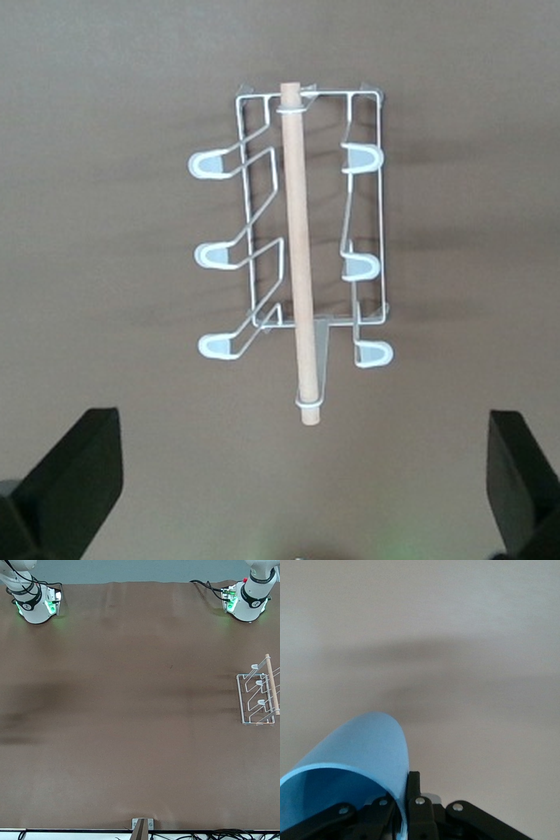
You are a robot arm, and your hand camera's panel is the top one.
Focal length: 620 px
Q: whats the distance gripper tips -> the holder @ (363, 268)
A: 0.290 metres.
